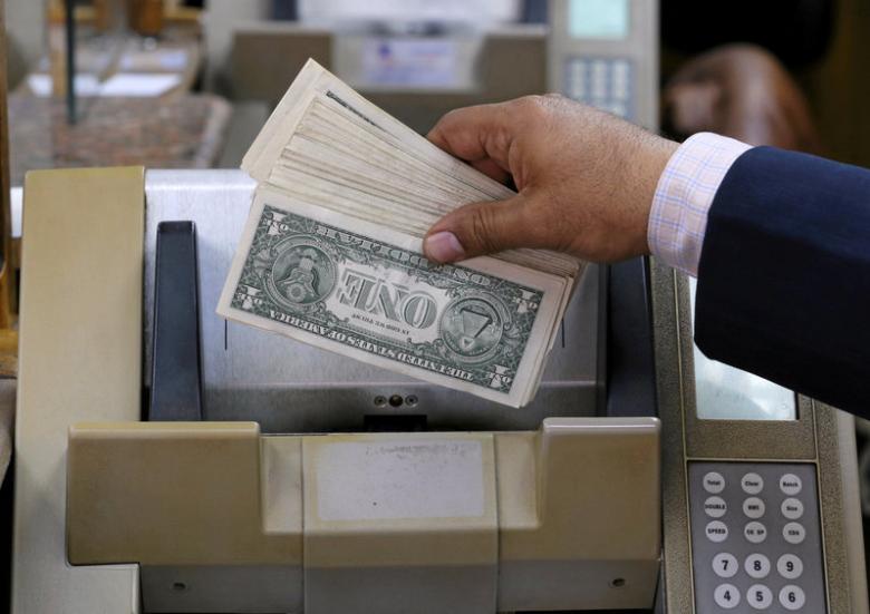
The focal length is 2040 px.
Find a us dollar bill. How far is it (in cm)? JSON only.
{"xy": [383, 299], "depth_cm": 98.4}
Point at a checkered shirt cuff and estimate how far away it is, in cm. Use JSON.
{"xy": [688, 198], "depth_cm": 94.4}
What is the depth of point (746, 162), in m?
0.936
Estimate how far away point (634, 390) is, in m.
1.005
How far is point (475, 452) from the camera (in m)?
0.979
